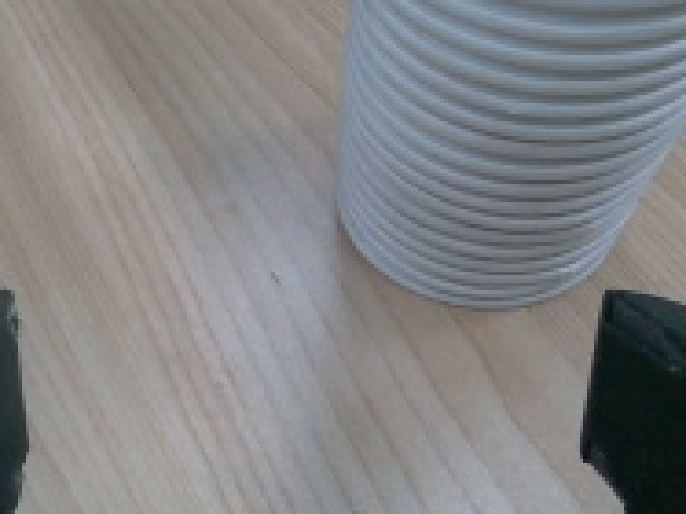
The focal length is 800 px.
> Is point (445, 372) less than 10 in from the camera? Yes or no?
yes
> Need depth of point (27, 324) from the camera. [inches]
7.4 in
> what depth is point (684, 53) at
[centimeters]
13.9 cm
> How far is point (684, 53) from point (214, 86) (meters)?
0.135 m
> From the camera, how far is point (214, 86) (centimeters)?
23.5 cm
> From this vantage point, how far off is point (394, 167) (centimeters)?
16.9 cm
